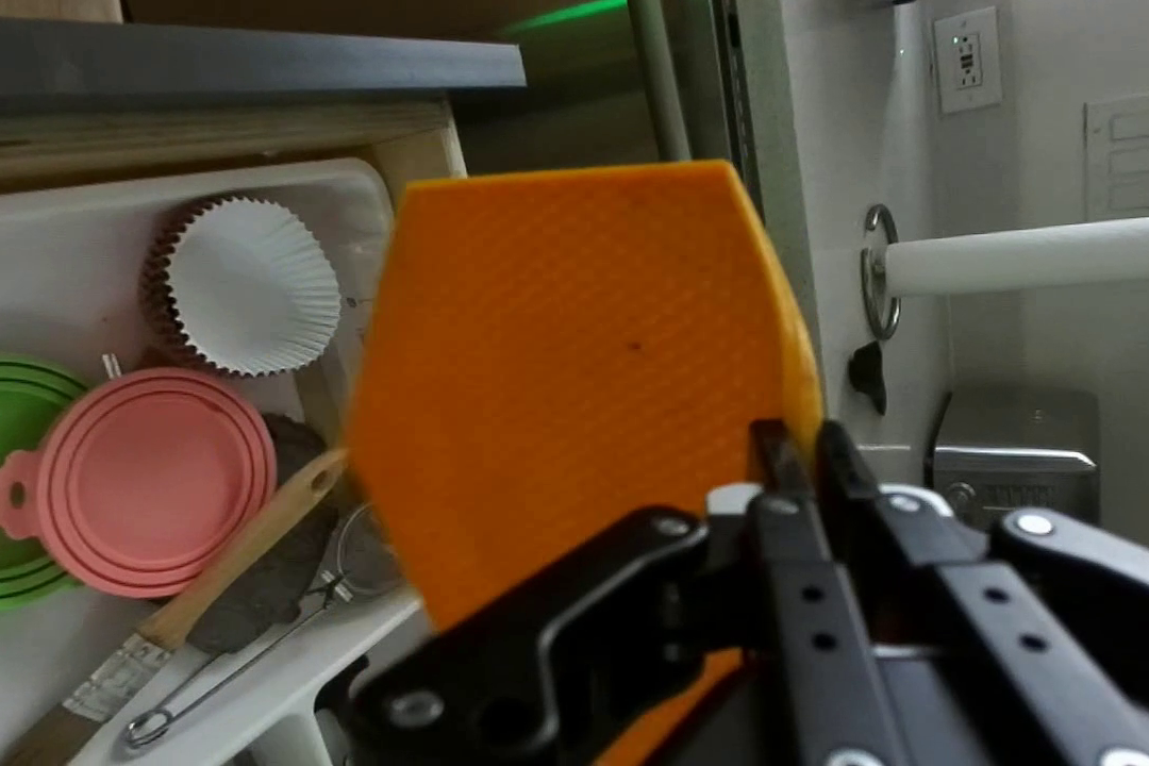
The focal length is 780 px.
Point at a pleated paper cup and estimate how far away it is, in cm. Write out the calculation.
Location: (240, 299)
Opposite edges: (240, 196), (240, 376)
Apparent span = 376 - 196 = 180 px
Physical span ≈ 7.3 cm
Depth = focal length × physical span / apparent span = 780 × 7.3 / 180 = 31.6 cm
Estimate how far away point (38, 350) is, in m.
0.289
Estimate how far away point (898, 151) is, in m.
0.871
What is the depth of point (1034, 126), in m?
1.025
